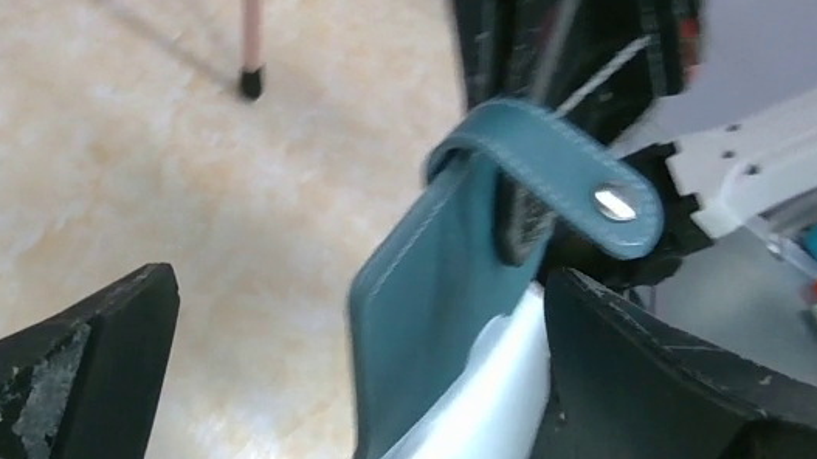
How far left or right should I steer the arm to line up with the holder at column 433, row 293? (in inches) 0.7 in to the right
